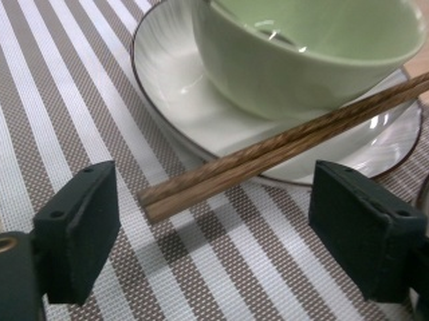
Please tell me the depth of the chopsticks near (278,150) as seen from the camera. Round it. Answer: Approximately 5 in.
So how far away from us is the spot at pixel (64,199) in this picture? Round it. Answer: Approximately 3 in.
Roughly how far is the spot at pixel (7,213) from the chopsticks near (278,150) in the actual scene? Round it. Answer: Approximately 5 in.
